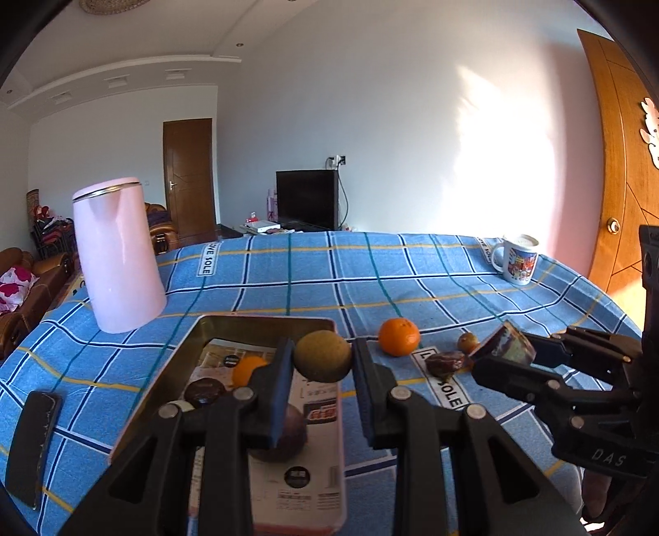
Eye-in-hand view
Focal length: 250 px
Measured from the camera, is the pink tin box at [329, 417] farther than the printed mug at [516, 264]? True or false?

False

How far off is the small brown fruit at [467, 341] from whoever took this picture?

~250 mm

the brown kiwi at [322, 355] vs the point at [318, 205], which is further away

The point at [318, 205]

